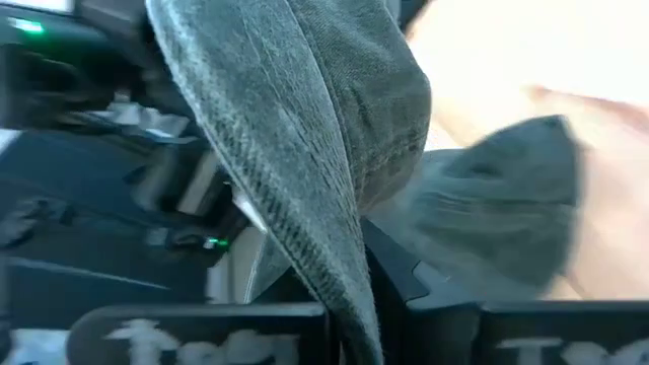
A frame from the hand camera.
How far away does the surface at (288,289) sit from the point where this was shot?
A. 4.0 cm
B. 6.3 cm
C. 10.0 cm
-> B.
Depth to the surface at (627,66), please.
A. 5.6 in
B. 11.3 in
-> B.
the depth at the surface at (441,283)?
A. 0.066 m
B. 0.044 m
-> A.
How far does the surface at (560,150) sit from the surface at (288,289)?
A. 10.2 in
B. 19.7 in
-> A.
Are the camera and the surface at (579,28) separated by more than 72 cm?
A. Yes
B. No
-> B.
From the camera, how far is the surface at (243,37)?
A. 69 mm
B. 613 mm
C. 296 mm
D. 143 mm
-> A.
